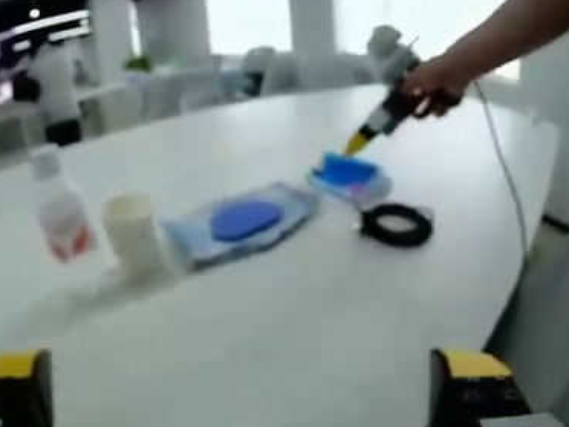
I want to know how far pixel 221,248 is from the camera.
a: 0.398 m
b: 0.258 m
a
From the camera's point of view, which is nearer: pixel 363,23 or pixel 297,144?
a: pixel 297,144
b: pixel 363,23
a
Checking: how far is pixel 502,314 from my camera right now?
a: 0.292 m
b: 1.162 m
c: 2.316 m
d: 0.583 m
a
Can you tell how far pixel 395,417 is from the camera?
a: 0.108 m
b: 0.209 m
b
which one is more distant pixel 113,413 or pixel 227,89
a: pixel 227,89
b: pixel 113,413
a
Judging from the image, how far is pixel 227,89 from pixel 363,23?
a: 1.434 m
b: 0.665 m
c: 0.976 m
a
